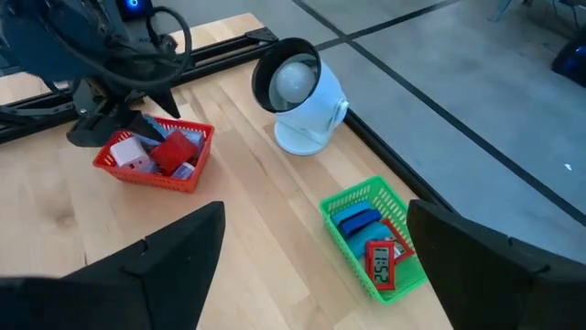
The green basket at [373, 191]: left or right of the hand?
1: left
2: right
2
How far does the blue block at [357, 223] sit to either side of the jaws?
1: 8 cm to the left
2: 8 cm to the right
2
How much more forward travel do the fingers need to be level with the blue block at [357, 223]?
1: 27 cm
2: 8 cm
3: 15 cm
1
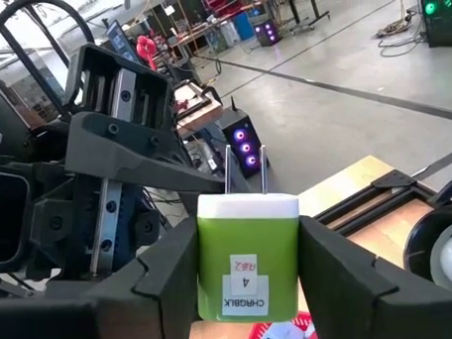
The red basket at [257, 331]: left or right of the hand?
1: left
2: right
2
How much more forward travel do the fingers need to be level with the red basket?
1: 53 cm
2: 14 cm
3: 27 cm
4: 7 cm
3
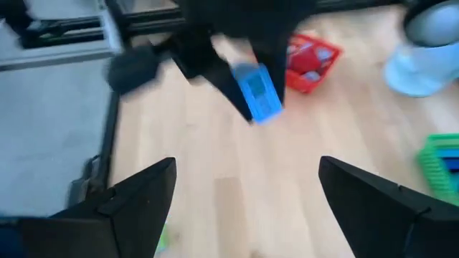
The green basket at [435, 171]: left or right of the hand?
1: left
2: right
2
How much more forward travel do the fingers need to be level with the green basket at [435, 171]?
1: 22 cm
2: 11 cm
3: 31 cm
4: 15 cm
1
